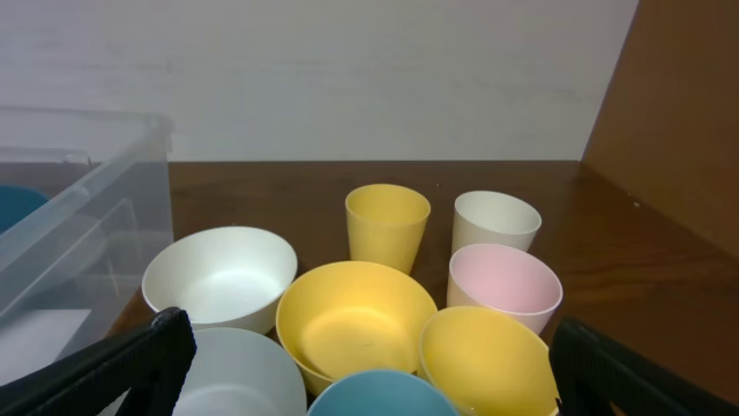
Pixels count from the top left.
Q: Suppose the image is rotated so its right edge becomes the top edge. Would the pink cup near 501,279 be above or below the light blue cup near 378,392?
A: above
Q: Does the pink cup near 501,279 fail to be farther from the lens than the light blue cup near 378,392?
A: no
Q: Which way, right or left, would I slide the gripper in a photo edit to move it away from the pink cup near 501,279?
A: left
Q: Is it false that the white bowl near 222,275 sits left of the photo's centre?
A: no
Q: Would the white bowl near 222,275 have to move rightward in the picture to reach its centre?
A: yes
